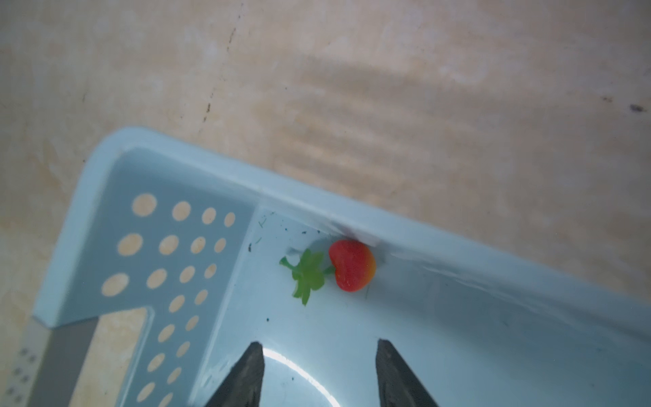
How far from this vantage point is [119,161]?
0.073 m

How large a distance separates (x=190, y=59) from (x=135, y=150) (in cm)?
13.9

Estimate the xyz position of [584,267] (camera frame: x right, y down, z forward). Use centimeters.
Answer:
(12.2, 2.4, 10.6)

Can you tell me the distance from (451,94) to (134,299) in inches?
7.10

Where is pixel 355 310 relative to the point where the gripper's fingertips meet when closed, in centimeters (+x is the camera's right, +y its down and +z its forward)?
(1.8, 0.0, 3.0)

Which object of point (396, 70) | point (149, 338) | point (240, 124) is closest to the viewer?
point (149, 338)

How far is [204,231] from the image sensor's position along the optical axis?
0.385 ft

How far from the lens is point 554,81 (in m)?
0.117

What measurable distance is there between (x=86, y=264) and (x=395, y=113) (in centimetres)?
15.1

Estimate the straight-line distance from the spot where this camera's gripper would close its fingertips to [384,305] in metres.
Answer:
0.043

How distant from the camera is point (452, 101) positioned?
0.127m

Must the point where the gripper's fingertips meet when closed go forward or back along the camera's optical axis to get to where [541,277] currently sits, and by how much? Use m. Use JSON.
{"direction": "back", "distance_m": 0.044}

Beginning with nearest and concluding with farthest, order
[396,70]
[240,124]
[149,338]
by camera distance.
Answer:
[149,338], [396,70], [240,124]

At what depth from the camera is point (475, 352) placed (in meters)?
0.111

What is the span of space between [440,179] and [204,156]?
115mm

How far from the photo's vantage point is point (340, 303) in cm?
12.8

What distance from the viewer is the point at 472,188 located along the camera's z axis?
0.121m

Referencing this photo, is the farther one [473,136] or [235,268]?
[235,268]

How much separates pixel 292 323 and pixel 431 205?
10.1 cm

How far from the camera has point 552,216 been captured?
11.1cm

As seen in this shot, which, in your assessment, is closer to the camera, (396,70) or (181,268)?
(181,268)

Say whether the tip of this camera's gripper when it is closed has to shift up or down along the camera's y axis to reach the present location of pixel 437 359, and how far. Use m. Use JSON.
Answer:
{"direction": "down", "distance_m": 0.019}

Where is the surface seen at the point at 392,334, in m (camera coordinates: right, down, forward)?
(0.037, 0.061, 0.120)

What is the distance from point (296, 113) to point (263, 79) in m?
0.035

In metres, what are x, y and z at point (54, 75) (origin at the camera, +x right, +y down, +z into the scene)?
(-0.240, -0.114, 0.205)

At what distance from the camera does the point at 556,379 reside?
10.3 centimetres
